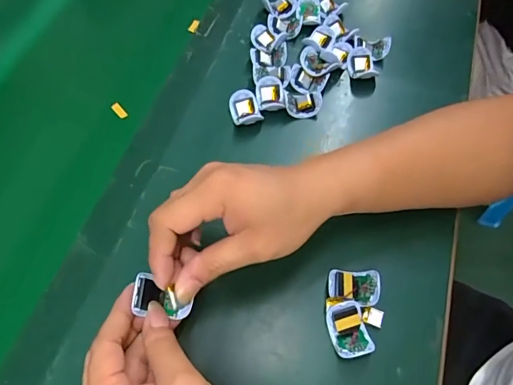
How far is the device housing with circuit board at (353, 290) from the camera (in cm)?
35.6
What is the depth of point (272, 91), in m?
0.45
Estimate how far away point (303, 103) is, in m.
0.45
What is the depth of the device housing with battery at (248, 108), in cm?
44.8
